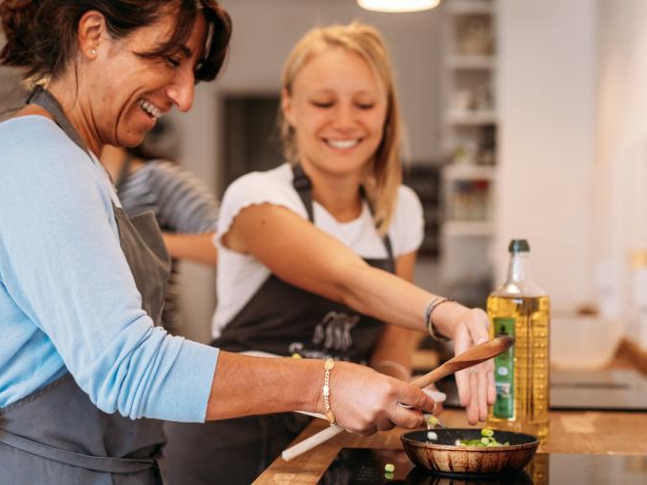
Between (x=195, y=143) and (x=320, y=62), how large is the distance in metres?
6.10

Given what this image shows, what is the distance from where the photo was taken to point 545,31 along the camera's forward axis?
5429 millimetres

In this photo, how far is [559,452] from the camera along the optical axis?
1628mm

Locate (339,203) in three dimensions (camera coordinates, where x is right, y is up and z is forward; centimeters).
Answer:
(4, 9, 225)

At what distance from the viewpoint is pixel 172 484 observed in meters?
2.07

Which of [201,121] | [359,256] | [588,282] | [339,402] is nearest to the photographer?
[339,402]

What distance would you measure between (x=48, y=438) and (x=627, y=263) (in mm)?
2687

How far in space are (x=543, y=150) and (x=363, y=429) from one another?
4.26 metres

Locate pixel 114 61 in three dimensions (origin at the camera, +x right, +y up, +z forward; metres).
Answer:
(-0.29, 0.25, 1.39)

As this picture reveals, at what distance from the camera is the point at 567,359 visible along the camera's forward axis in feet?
9.32

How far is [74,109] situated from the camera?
56.7 inches

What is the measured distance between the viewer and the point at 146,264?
150cm

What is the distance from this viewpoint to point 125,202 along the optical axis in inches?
113

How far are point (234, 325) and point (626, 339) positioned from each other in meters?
1.75

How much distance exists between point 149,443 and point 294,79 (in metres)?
1.03

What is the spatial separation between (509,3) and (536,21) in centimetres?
20

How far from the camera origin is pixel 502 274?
18.1 feet

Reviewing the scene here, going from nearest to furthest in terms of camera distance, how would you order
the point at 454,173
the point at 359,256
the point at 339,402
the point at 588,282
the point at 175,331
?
the point at 339,402, the point at 359,256, the point at 175,331, the point at 588,282, the point at 454,173

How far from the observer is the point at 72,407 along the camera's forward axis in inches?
55.2

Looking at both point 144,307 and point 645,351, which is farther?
point 645,351

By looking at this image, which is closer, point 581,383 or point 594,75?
point 581,383

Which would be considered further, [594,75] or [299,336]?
[594,75]

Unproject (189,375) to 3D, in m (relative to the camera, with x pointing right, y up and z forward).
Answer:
(-0.17, -0.17, 1.27)
